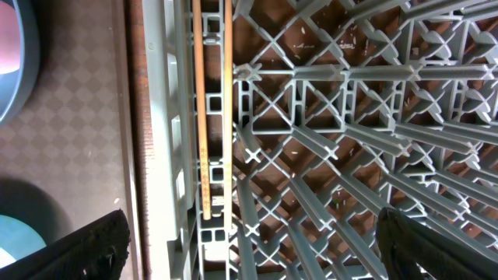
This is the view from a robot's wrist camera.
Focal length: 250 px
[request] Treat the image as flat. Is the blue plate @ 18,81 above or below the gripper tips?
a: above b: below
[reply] a
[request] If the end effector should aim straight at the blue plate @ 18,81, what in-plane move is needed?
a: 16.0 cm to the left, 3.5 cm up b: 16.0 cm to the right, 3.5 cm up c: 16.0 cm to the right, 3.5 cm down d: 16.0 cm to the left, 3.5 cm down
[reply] a
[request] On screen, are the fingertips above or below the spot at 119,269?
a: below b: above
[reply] b
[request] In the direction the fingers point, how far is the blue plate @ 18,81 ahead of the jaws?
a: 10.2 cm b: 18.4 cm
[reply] a
